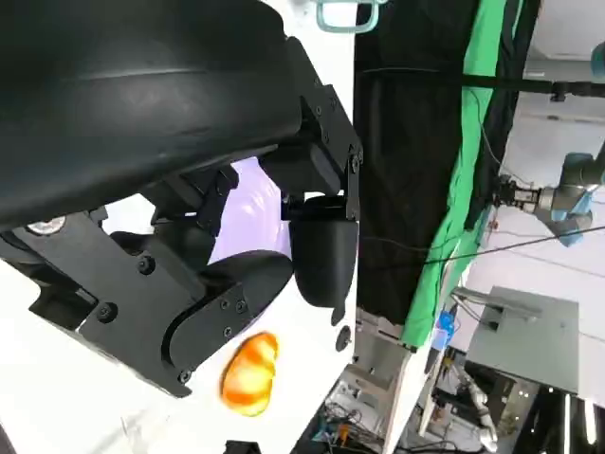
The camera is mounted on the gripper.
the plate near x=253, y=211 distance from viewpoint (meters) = 0.41
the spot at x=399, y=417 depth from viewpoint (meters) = 1.28
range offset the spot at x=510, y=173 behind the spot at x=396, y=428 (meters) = 0.52
